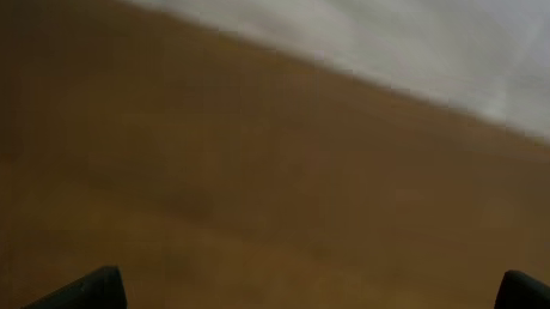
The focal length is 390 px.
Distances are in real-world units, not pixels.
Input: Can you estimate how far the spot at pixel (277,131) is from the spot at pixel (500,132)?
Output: Around 0.366 metres.
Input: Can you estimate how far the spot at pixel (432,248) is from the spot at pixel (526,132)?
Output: Around 0.379 metres.
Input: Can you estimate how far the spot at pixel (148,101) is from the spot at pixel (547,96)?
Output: Around 0.566 metres.
